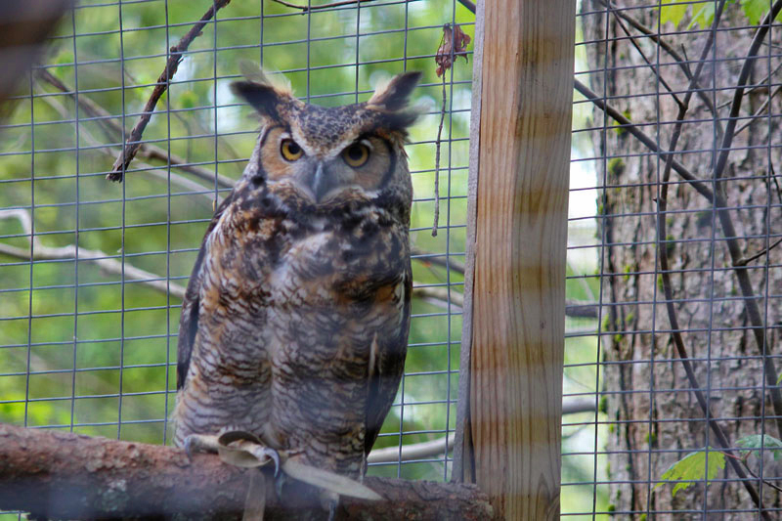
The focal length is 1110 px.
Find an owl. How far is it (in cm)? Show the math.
Position in the image: (306, 281)
Edge pixels: (271, 448), (341, 108)
Apparent size = sqrt((341 - 271)^2 + (448 - 108)^2) = 347 px
True size ≈ 39.0 cm
Depth = focal length * true size / apparent size = 1110 * 39.0 / 347 = 124.8 cm
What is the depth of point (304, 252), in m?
1.21
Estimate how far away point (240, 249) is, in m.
1.22
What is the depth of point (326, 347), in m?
1.23
